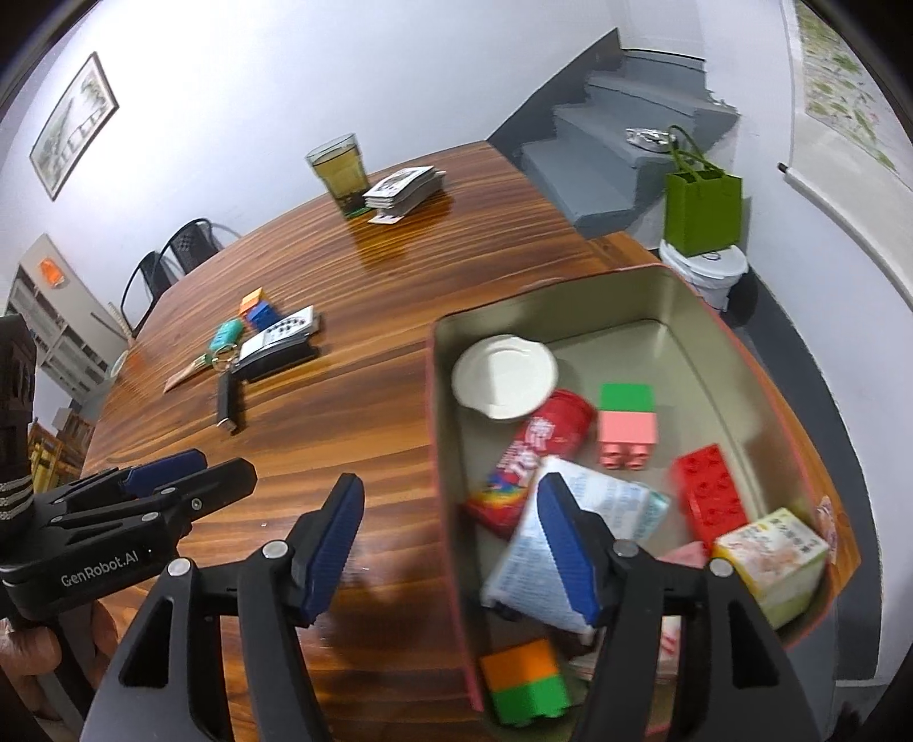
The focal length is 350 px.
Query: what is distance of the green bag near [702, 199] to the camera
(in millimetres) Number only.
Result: 703
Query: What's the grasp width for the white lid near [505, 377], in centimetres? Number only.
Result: 6.7
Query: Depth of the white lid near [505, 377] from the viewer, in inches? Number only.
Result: 8.9
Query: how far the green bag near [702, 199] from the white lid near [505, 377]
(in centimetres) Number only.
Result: 100.1
